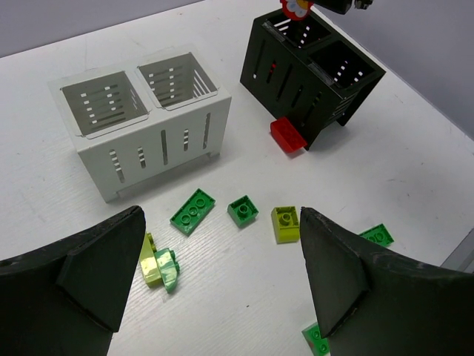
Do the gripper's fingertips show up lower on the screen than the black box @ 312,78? yes
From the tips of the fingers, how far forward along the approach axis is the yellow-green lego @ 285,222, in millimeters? 135 millimeters
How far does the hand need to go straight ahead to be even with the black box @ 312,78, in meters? 0.293 meters
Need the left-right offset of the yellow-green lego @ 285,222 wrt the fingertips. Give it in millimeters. right 81 millimeters
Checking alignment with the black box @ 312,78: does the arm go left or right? right
